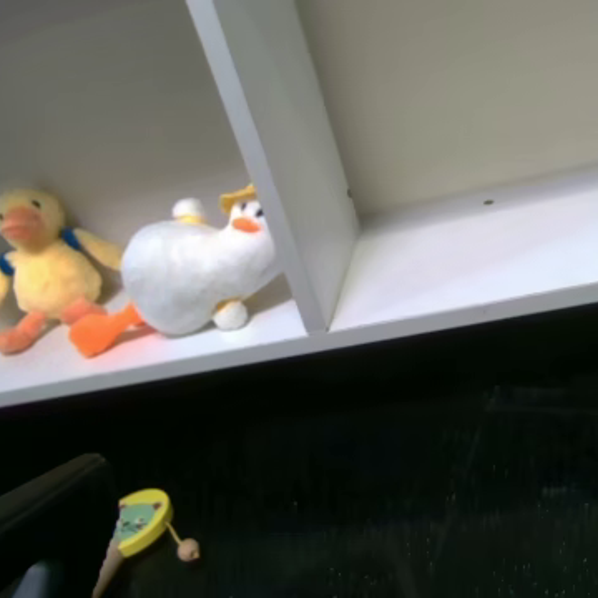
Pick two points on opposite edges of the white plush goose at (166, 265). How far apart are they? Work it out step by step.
Actual span ≈ 7.5 cm
Edge pixels: (157, 223), (181, 335)
Span in pixels = √((181 - 157)² + (335 - 223)²) = 115 px
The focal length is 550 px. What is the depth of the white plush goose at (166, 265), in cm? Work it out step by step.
Distance from the camera = focal length × actual span / span in pixels = 550 × 7.5 / 115 = 35.9 cm
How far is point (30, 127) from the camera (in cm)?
43.9
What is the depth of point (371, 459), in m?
0.347
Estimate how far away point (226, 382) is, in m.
0.470
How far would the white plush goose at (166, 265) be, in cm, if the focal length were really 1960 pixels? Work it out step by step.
Distance from the camera = focal length × actual span / span in pixels = 1960 × 7.5 / 115 = 127.8 cm
